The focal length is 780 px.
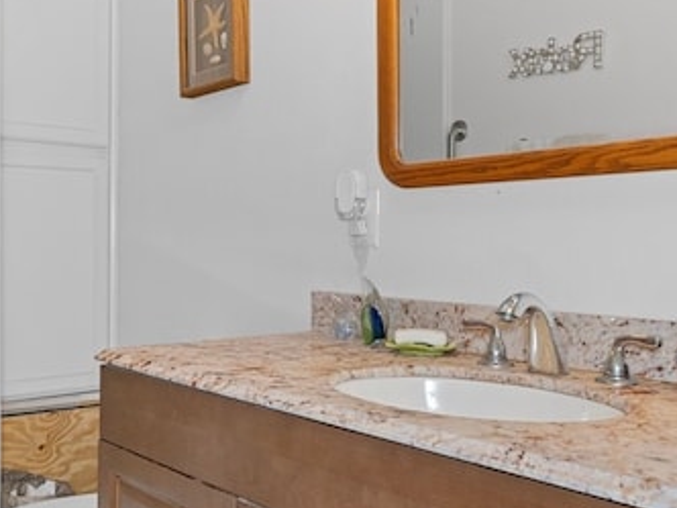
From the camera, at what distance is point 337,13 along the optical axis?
5.70 feet

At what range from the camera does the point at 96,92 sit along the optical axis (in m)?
2.40

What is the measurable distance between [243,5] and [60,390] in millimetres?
1238

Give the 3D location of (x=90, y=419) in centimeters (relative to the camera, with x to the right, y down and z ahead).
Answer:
(-77, 51, 233)

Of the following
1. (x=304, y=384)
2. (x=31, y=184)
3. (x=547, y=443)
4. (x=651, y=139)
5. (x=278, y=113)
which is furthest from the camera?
(x=31, y=184)

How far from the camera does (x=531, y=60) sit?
1.39 meters

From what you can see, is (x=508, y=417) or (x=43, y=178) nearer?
(x=508, y=417)

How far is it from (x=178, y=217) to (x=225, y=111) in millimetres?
340

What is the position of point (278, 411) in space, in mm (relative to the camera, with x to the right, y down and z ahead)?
(-77, 199, 978)

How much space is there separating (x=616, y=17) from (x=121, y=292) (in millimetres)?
1647

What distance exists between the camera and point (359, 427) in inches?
33.7

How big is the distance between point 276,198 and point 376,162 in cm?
32

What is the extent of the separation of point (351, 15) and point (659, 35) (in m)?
0.67

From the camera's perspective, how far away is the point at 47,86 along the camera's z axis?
230cm

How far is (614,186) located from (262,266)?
2.86 feet

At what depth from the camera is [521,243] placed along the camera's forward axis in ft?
4.54

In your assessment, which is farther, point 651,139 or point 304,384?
point 651,139

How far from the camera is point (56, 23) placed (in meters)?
2.33

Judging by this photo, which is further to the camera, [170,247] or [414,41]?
[170,247]

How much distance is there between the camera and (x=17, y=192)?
2219 mm

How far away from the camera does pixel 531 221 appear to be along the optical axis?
137cm

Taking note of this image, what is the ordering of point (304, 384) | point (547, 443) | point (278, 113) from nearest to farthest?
point (547, 443) < point (304, 384) < point (278, 113)

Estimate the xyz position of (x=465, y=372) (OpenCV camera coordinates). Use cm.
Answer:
(19, 19, 124)
